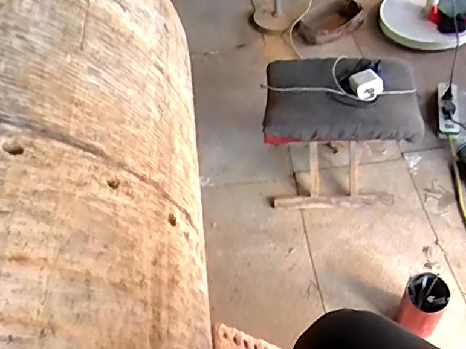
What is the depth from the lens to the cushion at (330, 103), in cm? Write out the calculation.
Opposite edges: (265, 105), (418, 103)
Actual span across the line of sight: about 33.2 cm
Span in pixels = sqrt((418 - 265)^2 + (105 - 103)^2) = 153 px
Focal length: about 470 px
Depth = focal length * actual span / span in pixels = 470 * 33.2 / 153 = 102.0 cm
